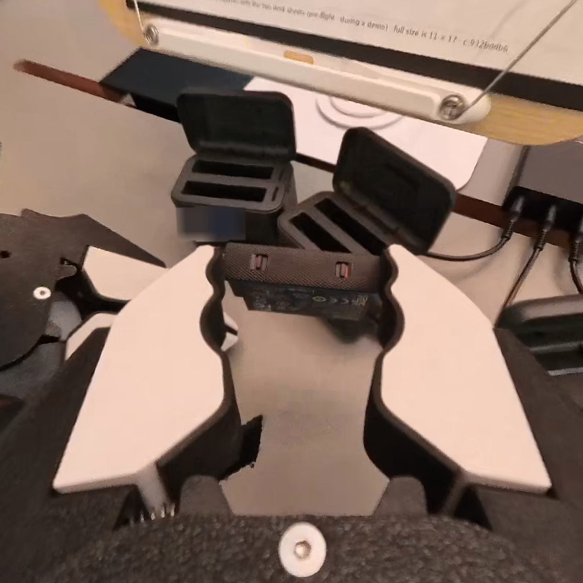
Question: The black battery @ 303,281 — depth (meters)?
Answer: 0.136 m

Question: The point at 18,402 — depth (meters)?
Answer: 0.250 m

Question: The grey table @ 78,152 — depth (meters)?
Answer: 0.359 m

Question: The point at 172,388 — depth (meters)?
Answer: 0.078 m

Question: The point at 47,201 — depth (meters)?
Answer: 0.333 m

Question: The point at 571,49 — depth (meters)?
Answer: 0.161 m

